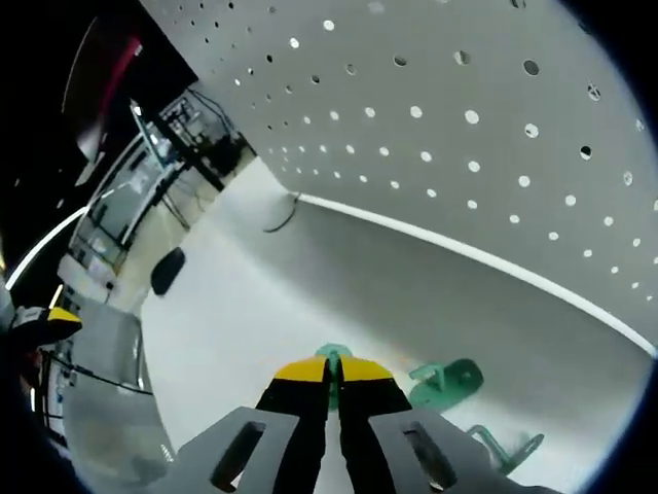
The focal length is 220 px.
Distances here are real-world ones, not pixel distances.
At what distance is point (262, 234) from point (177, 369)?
0.687 feet

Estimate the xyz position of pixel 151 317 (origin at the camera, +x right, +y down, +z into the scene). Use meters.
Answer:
(-0.336, 0.116, 0.287)

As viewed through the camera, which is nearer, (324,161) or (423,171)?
(423,171)

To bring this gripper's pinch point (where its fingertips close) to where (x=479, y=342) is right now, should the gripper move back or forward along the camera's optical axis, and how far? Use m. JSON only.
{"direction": "back", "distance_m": 0.025}

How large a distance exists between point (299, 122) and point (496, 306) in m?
0.180

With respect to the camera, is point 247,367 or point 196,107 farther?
point 196,107

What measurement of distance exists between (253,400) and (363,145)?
20.3cm

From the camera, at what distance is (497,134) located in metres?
0.058

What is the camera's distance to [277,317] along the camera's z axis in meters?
0.176

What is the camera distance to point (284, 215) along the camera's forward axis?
252 mm

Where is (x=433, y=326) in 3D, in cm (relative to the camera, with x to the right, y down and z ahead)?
(6.3, 4.5, 12.2)

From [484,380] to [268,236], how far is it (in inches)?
9.58

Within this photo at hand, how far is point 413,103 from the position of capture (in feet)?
0.241

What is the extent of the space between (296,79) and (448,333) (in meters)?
0.178

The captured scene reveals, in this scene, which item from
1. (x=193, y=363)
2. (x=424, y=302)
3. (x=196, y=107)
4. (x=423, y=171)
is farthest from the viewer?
(x=196, y=107)

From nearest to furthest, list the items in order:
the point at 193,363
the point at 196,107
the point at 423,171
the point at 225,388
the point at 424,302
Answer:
the point at 423,171 < the point at 424,302 < the point at 225,388 < the point at 193,363 < the point at 196,107

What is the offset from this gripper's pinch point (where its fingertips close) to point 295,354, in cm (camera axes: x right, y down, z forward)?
(-4.0, 2.0, 2.3)

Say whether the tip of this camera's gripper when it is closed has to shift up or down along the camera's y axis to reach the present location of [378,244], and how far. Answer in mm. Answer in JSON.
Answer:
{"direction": "up", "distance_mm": 64}

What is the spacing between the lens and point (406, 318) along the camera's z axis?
0.133 meters

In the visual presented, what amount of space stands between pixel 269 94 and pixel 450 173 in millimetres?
128

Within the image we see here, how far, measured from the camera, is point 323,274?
0.181 metres

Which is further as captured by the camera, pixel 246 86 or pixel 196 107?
pixel 196 107

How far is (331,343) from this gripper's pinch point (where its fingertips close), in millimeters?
22

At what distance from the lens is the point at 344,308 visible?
6.15 inches

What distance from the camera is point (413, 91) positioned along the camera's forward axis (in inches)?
2.67

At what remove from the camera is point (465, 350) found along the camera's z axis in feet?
0.343

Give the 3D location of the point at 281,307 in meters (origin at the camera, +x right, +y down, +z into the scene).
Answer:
(-0.045, 0.045, 0.181)
